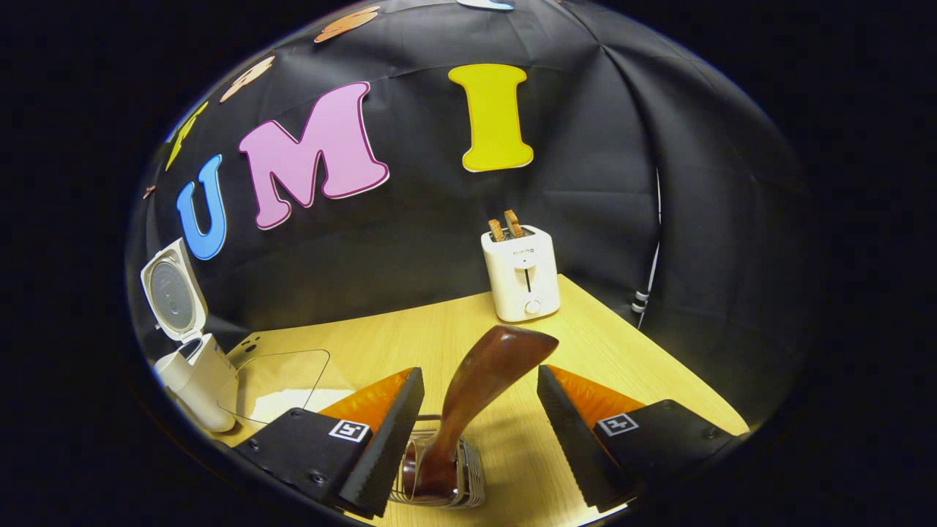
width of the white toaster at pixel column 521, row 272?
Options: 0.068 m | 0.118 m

0.118 m

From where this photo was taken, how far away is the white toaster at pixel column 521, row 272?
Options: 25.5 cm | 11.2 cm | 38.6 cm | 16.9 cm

38.6 cm

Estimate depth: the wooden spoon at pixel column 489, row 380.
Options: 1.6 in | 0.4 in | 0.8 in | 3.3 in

3.3 in

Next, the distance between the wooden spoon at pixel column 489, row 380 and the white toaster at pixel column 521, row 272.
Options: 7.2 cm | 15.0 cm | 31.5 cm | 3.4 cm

31.5 cm

